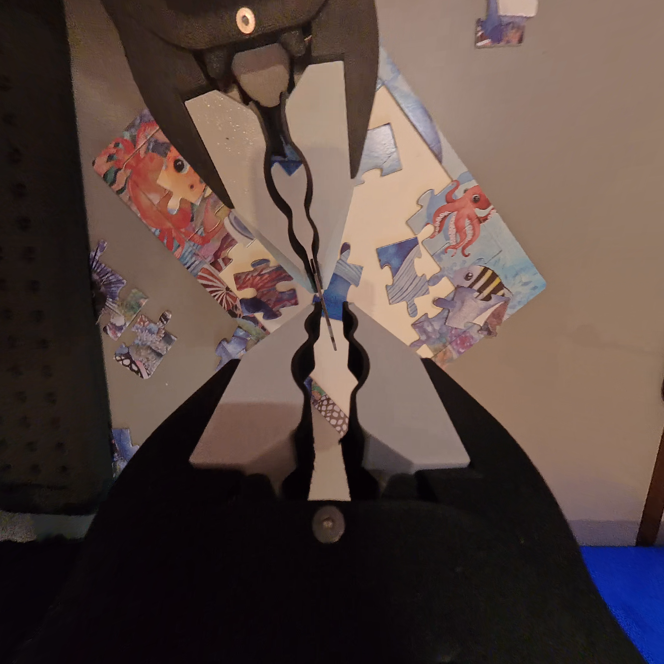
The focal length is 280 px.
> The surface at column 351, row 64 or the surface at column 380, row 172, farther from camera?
the surface at column 380, row 172
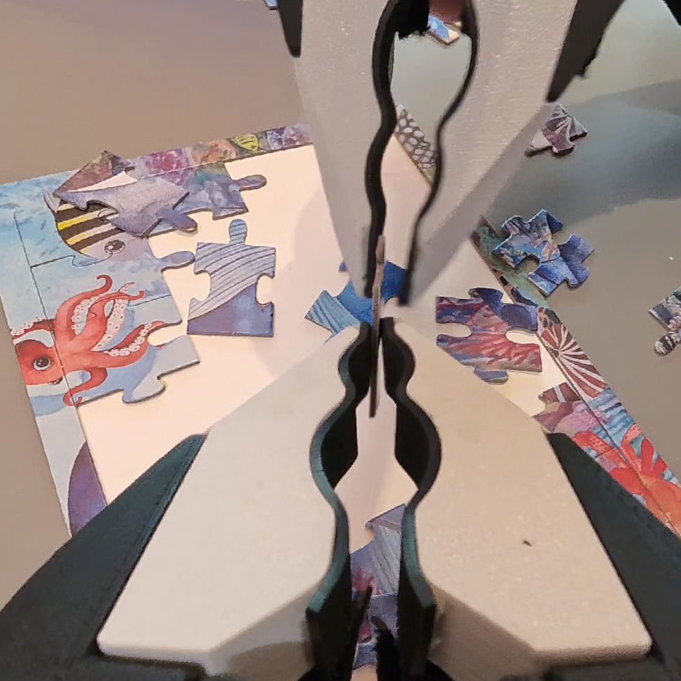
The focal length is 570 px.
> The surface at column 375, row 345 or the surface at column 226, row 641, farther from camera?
the surface at column 375, row 345
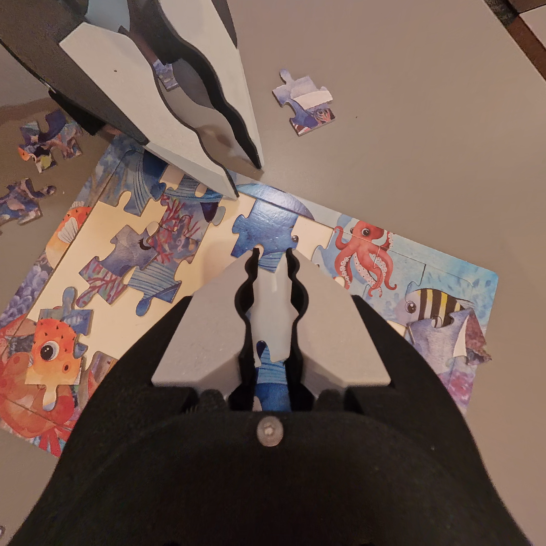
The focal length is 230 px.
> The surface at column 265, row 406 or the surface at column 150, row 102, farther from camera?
the surface at column 265, row 406
